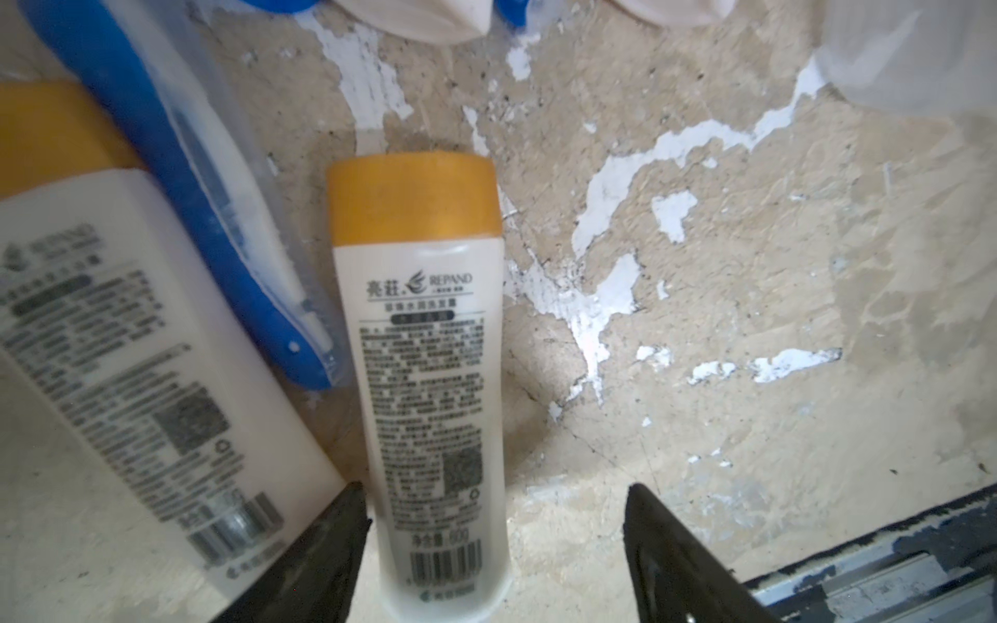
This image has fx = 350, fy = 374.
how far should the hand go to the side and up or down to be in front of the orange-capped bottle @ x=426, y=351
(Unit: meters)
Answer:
left by 0.016 metres and up by 0.042 metres
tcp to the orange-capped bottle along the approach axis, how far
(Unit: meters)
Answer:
0.007 metres
